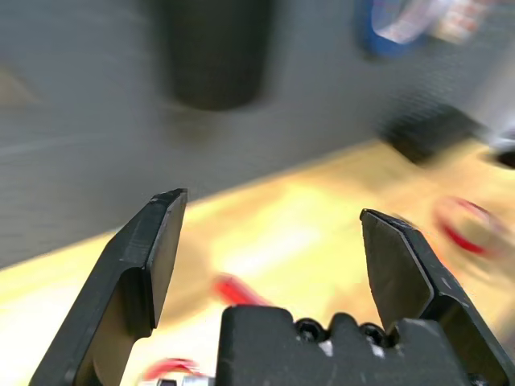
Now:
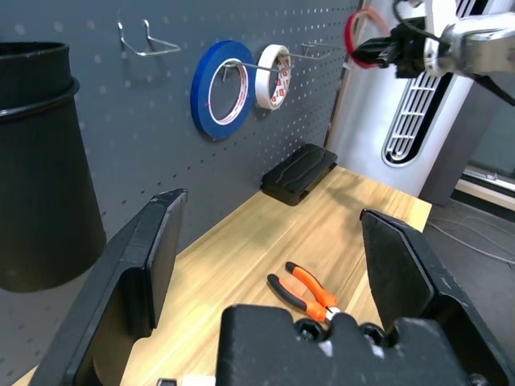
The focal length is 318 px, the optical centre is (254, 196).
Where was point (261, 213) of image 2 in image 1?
[375, 159]
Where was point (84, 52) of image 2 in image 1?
out of view
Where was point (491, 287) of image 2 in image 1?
out of view
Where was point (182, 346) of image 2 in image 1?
[269, 257]
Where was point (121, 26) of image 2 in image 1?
out of view
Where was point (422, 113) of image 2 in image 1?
out of view
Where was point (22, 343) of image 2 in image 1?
[134, 198]
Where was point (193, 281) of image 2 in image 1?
[291, 202]
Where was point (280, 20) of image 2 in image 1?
out of view
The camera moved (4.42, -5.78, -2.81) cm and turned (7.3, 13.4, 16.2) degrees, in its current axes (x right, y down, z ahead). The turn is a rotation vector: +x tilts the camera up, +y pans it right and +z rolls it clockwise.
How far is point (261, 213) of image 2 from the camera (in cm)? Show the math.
Match in image 1: (375, 159)
Lens distortion: small
Without the rotation = (375, 159) rotated by (-7.3, -13.4, -16.2) degrees = (287, 180)
Disparity in y = 180 − 213 = -33 px
Pixels from centre = 180 − 196 = -16 px
Depth = (focal length × move down − pixels from centre × move ahead) / disparity = (318 × (-5.78) − (-16) × (-2.81)) / (-33) = (-1838.04 − 44.96) / (-33) = -1883 / (-33) = 57.1 cm
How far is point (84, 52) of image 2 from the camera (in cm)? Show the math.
Match in image 1: out of view, so can't triangulate
Estimated depth ≈ 24.6 cm
